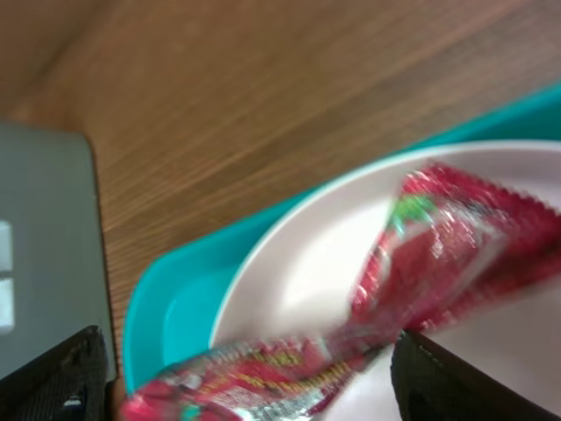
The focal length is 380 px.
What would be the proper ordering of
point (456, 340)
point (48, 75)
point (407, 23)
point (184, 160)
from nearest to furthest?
point (456, 340)
point (407, 23)
point (184, 160)
point (48, 75)

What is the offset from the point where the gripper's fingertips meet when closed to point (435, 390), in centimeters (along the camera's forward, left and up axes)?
(-1.8, -3.9, -0.1)

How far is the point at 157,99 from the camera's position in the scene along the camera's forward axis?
221 millimetres

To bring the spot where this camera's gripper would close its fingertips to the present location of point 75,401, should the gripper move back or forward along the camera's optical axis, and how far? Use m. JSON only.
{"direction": "back", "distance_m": 0.019}

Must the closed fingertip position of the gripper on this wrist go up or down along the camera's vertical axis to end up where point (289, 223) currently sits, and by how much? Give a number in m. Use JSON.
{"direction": "up", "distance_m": 0.030}

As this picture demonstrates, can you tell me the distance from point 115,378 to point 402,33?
0.760 ft

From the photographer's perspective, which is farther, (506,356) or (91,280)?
(91,280)

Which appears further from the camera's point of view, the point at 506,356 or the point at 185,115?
the point at 185,115

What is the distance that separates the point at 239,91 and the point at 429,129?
0.306ft

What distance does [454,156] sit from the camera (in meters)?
0.11

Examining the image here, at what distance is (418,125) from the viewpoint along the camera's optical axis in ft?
0.47

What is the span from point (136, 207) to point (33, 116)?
6.60 inches

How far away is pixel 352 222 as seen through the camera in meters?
0.14

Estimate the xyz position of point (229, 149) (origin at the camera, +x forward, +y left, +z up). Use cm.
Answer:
(18.7, 2.6, 3.1)

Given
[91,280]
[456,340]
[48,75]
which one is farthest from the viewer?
[48,75]

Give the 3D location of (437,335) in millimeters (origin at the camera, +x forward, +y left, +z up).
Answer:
(126, -50, -40)

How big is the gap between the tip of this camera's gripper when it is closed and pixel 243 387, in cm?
4.0

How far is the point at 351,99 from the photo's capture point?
15.7 centimetres

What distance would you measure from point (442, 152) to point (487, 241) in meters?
0.03

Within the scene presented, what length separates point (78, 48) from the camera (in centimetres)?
27.5

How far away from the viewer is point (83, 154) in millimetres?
254

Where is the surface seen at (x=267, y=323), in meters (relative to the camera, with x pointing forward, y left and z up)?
(0.153, 0.006, -0.045)

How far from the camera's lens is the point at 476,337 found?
0.12 metres

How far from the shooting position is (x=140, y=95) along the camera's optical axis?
23.0 centimetres

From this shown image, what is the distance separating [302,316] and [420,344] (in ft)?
0.23

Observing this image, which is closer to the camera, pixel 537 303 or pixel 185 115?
pixel 537 303
